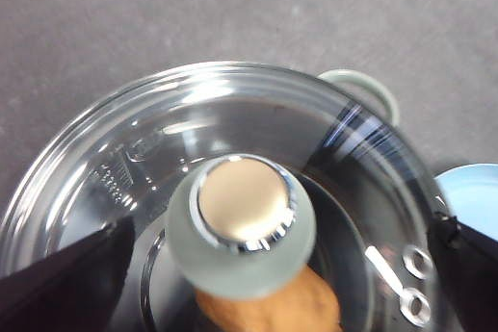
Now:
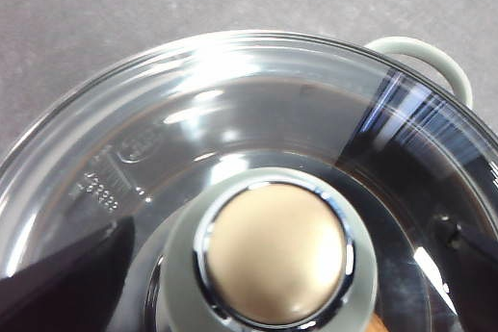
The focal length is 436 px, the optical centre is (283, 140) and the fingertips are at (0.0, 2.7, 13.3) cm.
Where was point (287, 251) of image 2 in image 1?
[251, 198]
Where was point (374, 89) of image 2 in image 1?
[324, 108]
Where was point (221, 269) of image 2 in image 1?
[208, 208]
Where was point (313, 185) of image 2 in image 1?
[274, 164]
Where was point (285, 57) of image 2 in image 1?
[256, 82]
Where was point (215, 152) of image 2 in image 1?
[203, 158]
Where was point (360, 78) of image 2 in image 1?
[313, 99]
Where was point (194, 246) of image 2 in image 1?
[190, 196]
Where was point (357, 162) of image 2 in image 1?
[319, 170]
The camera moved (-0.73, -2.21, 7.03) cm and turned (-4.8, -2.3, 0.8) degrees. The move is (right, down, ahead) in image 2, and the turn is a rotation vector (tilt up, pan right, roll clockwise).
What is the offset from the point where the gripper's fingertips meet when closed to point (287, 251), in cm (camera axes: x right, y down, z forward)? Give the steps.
Match in image 1: (251, 198)
Lens distortion: small
With the camera's turn undone = (251, 198) rotated by (4.8, 2.3, -0.8) degrees = (269, 161)
Disparity in y = 161 - 251 = -90 px
Pixels from centre = 161 - 140 = 21 px
Depth = (focal length × move down - pixels from centre × move ahead) / disparity = (436 × (-2.21) - 21 × 7.03) / (-90) = (-963.56 - 147.63) / (-90) = -1111.19 / (-90) = 12.3 cm
Right of the camera = (x - centre x) × depth / focal length = (287 - 283) × 12.3 / 436 = 0.1 cm
Down from the camera = (y - centre y) × depth / focal length = (251 - 140) × 12.3 / 436 = 3.1 cm
From the fingertips = (right, down, depth) - fingertips = (0.1, 3.1, 12.3) - (0.0, 2.7, 13.3) = (0.1, 0.4, -1.0) cm
Is that point where the fingertips would close? yes
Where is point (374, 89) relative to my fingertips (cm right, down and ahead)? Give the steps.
Match in image 1: (324, 108)
Lens distortion: small
With the camera's turn undone = (324, 108) rotated by (4.8, 2.3, -0.8) degrees = (342, 70)
Disparity in x = 342 - 374 = -32 px
Pixels from centre = 342 - 283 = 59 px
Depth = (focal length × move right - pixels from centre × move ahead) / disparity = (436 × (-0.73) - 59 × 7.03) / (-32) = (-318.28 - 414.77) / (-32) = -733.05 / (-32) = 22.9 cm
Right of the camera = (x - centre x) × depth / focal length = (374 - 283) × 22.9 / 436 = 4.8 cm
Down from the camera = (y - centre y) × depth / focal length = (89 - 140) × 22.9 / 436 = -2.7 cm
From the fingertips = (right, down, depth) - fingertips = (4.8, -2.7, 22.9) - (0.0, 2.7, 13.3) = (4.8, -5.4, 9.6) cm
Is that point where the fingertips would close? no
